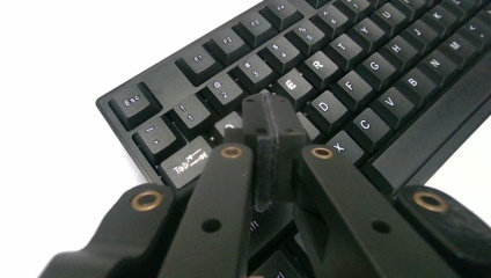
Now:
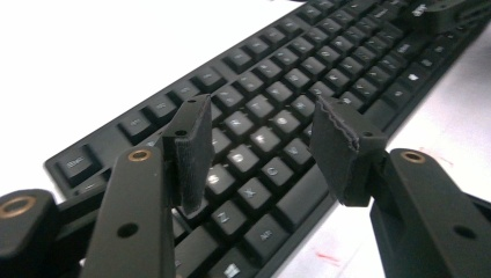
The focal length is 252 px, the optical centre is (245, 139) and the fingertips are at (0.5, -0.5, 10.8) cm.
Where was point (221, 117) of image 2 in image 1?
[300, 57]
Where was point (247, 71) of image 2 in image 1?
[327, 4]
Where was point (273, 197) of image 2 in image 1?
[366, 156]
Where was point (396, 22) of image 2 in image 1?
out of view
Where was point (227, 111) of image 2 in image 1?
[307, 51]
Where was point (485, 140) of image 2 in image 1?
out of view
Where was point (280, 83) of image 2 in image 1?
[369, 20]
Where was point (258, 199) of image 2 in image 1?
[349, 156]
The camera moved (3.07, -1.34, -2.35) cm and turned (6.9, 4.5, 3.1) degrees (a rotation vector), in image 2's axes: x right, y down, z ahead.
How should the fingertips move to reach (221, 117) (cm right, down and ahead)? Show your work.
Match in image 1: (300, 57)
Lens distortion: small
With the camera's turn undone = (300, 57) rotated by (-6.9, -4.5, -3.1) degrees = (275, 88)
Parallax in x = 275 − 221 = 54 px
Pixels from centre = 275 − 245 = 30 px
Depth = (focal length × move right − pixels from centre × move ahead) / parallax = (252 × 3.07 − 30 × (-2.35)) / 54 = (773.64 − (-70.5)) / 54 = 844.14 / 54 = 15.6 cm
Right of the camera = (x − centre x) × depth / focal length = (221 − 245) × 15.6 / 252 = -1.5 cm
Down from the camera = (y − centre y) × depth / focal length = (117 − 139) × 15.6 / 252 = -1.4 cm
From the fingertips = (right, down, depth) − fingertips = (-1.5, -1.4, 15.6) − (0.5, -0.5, 10.8) = (-2.0, -0.9, 4.8) cm
Between the fingers? no
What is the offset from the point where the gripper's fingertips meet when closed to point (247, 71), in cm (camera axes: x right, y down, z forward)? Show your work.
Match in image 1: (327, 4)
Lens distortion: small
With the camera's turn undone = (327, 4) rotated by (-6.9, -4.5, -3.1) degrees = (296, 40)
Parallax in x = 296 − 247 = 49 px
Pixels from centre = 296 − 245 = 51 px
Depth = (focal length × move right − pixels from centre × move ahead) / parallax = (252 × 3.07 − 51 × (-2.35)) / 49 = (773.64 − (-119.85)) / 49 = 893.49 / 49 = 18.2 cm
Right of the camera = (x − centre x) × depth / focal length = (247 − 245) × 18.2 / 252 = 0.1 cm
Down from the camera = (y − centre y) × depth / focal length = (71 − 139) × 18.2 / 252 = -4.9 cm
From the fingertips = (right, down, depth) − fingertips = (0.1, -4.9, 18.2) − (0.5, -0.5, 10.8) = (-0.4, -4.4, 7.4) cm
Between the fingers? no
